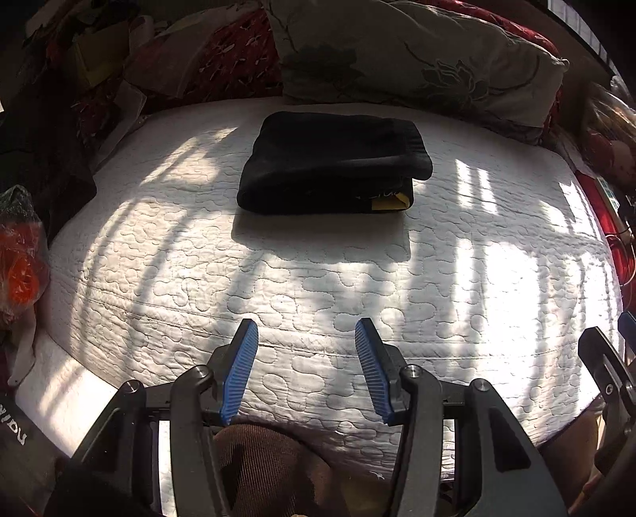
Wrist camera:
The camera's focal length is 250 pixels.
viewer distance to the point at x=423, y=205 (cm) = 25.5
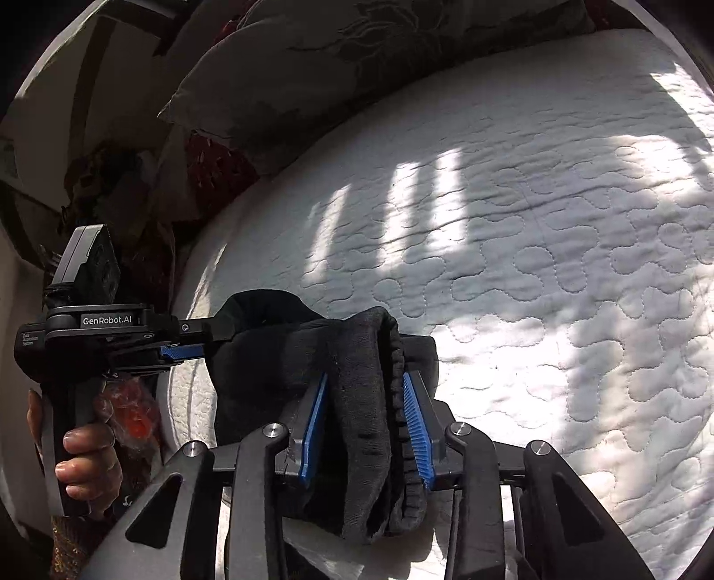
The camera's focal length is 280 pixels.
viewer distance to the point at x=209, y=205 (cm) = 63.9
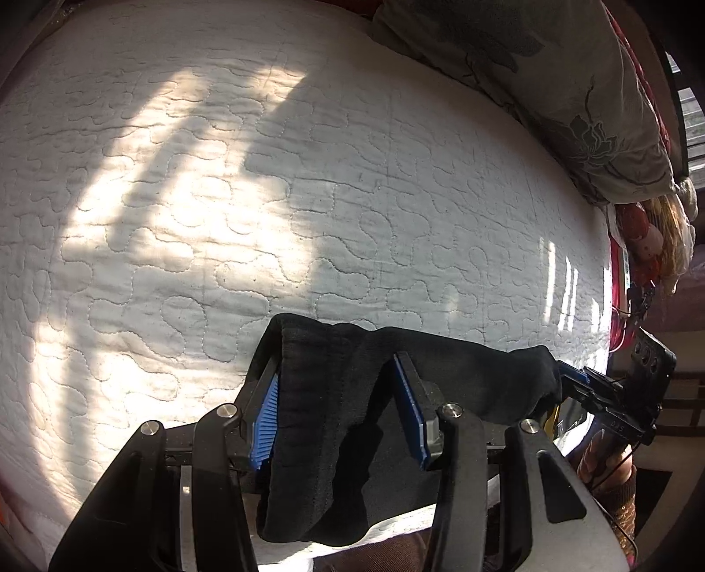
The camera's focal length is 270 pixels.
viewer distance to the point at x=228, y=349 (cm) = 12.1
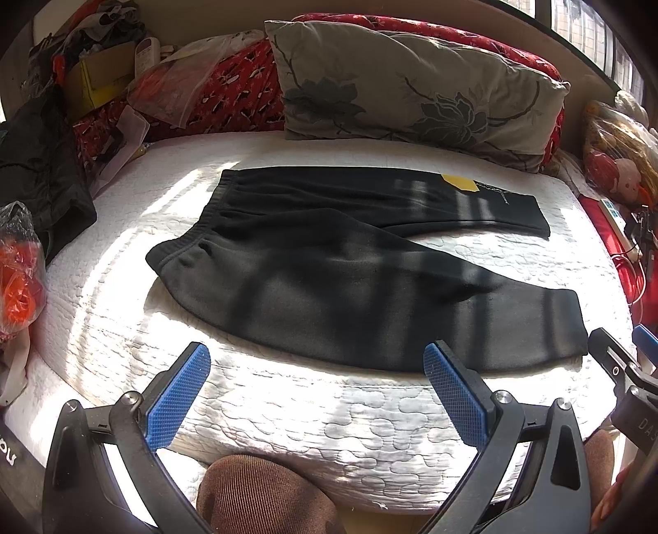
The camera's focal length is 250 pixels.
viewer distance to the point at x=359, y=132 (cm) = 46.9
